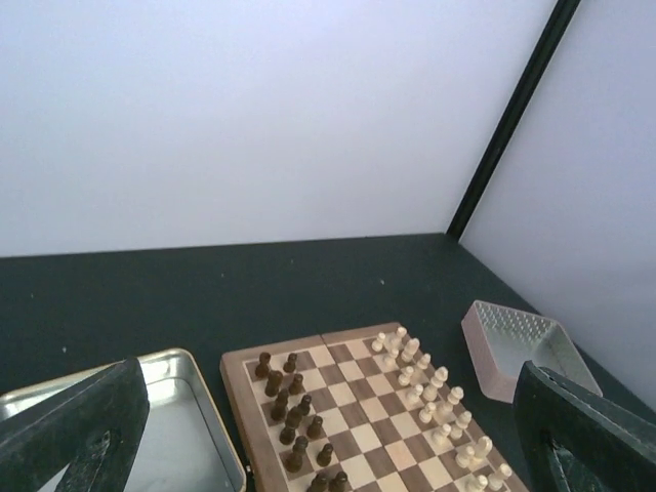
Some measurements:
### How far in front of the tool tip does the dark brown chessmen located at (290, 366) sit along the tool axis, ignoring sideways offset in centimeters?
31.9 cm.

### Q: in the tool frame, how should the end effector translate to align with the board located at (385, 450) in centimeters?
6.0 cm to the right, then 33.1 cm down.

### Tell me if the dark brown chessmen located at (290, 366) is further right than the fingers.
No.

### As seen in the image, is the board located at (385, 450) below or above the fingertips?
Below.

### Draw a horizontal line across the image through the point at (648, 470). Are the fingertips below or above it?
Above.

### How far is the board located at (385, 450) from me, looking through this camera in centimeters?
45.3 cm.

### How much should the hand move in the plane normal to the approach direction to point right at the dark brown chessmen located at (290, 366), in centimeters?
5.4 cm to the left, then 28.0 cm down.

